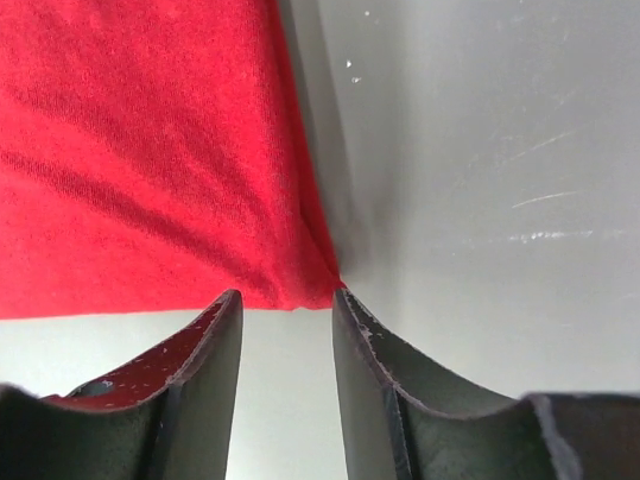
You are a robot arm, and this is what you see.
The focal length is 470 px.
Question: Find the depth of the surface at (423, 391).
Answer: 7.3 cm

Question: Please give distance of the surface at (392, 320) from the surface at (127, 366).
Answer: 11.5 cm

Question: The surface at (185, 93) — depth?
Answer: 15.4 cm

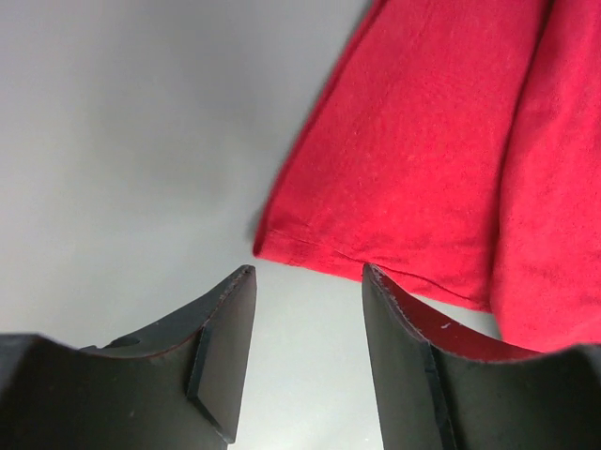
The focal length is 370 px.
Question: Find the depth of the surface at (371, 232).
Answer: 19.8 cm

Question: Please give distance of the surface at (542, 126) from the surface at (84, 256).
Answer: 23.0 cm

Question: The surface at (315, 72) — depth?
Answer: 15.4 cm

